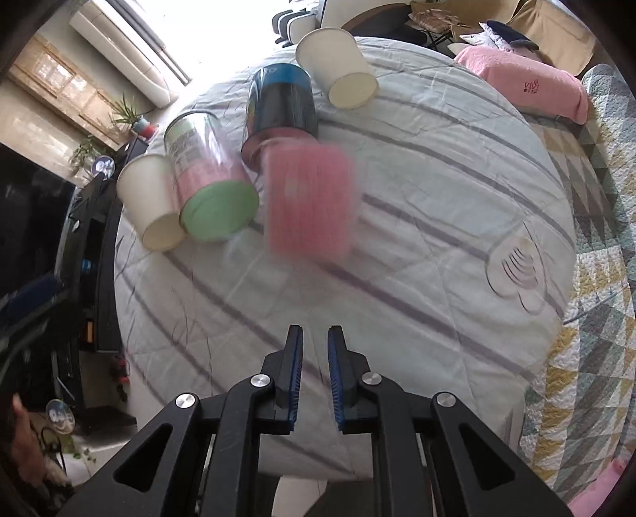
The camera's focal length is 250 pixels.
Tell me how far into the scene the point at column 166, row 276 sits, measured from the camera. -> The point at column 166, row 276 sits about 8.6 in away.
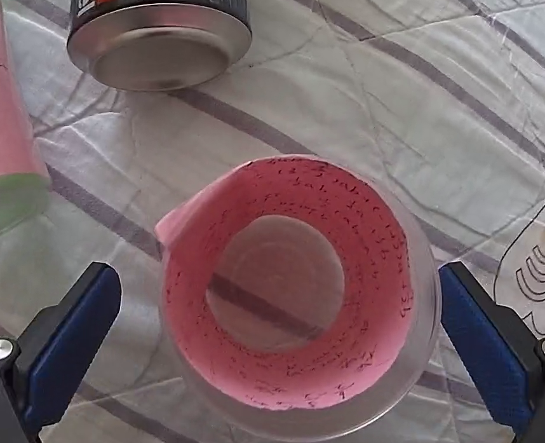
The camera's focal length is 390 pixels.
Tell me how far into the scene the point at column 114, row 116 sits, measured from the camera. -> The point at column 114, row 116 sits about 5.7 in away.
